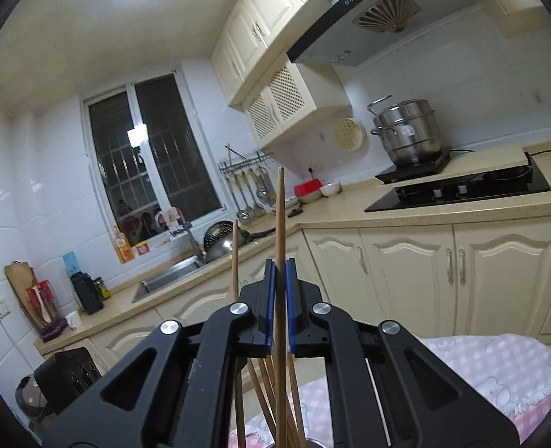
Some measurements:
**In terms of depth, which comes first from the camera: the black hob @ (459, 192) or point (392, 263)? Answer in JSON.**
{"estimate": "black hob @ (459, 192)"}

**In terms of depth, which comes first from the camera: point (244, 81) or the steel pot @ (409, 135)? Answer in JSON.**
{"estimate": "steel pot @ (409, 135)"}

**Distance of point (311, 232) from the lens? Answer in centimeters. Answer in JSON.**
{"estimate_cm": 117.2}

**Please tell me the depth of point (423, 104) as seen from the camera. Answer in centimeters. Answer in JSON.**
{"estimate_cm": 64.1}

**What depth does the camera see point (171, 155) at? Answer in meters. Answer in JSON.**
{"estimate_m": 1.517}

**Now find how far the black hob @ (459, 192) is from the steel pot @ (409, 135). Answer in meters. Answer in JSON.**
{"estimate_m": 0.305}

